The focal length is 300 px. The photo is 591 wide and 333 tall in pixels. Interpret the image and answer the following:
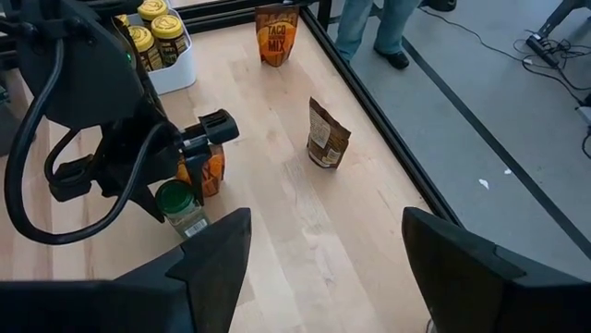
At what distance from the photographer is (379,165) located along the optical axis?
51.1 centimetres

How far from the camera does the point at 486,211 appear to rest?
142.0 cm

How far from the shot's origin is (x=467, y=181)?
1498 millimetres

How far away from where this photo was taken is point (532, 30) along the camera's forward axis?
222.9cm

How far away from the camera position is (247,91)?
0.577 meters

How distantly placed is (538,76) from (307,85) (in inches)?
84.27

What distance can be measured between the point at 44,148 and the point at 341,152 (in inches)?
18.71

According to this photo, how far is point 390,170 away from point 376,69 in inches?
60.60

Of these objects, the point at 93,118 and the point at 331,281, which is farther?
the point at 331,281

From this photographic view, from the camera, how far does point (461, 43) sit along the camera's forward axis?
2090mm

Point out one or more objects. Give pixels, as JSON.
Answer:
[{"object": "orange packet", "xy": [208, 171]}]

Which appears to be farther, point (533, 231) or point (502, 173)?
point (502, 173)

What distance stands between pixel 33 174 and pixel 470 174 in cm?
167.4

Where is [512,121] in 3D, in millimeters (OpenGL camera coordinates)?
(1259, 267, -1737)

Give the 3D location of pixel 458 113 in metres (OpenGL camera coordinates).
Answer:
(0.941, 0.314, -1.733)

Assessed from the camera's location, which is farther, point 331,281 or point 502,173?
point 502,173

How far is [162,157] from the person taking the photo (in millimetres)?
261

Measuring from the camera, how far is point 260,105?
56.0cm
